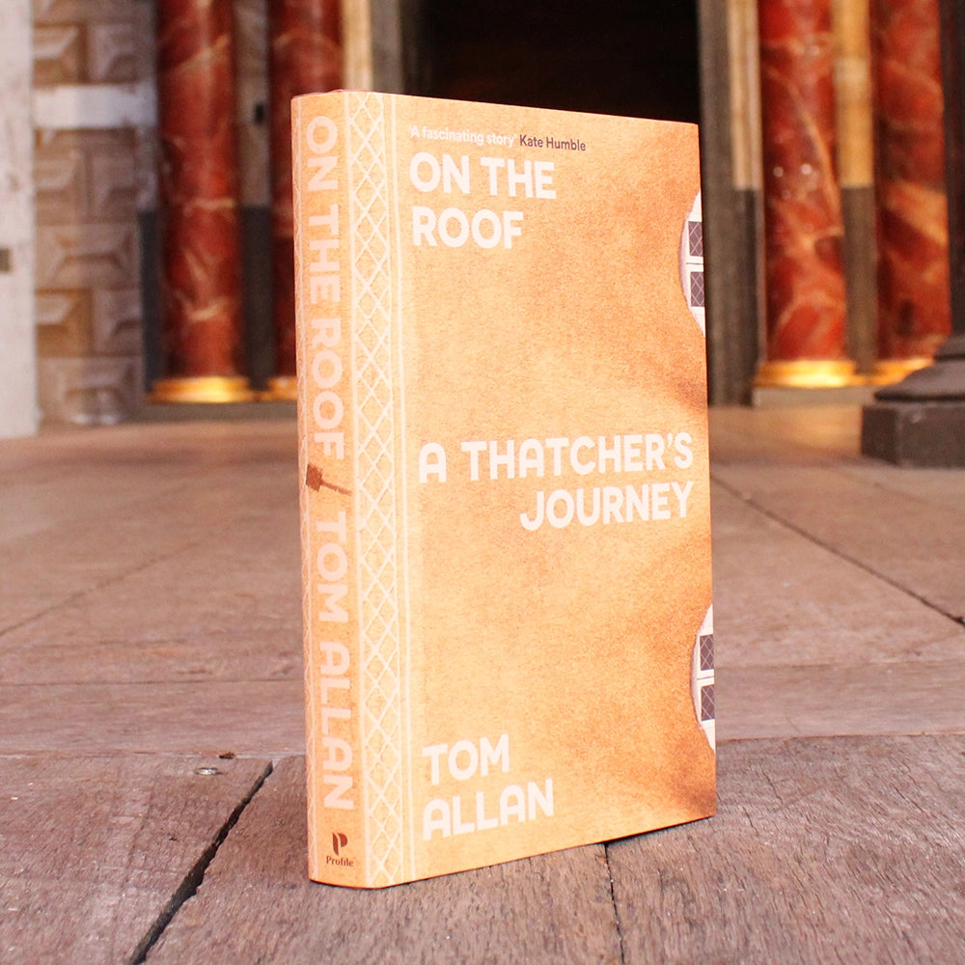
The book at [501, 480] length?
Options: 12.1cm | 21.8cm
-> 21.8cm
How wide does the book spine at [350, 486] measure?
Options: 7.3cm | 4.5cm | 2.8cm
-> 2.8cm
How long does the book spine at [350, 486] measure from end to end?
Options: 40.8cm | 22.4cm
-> 22.4cm
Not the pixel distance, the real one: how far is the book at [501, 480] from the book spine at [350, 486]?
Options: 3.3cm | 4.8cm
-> 4.8cm
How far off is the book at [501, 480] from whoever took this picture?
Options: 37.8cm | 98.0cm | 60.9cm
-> 60.9cm
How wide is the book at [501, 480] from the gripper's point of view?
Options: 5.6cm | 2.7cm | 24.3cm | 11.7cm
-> 11.7cm
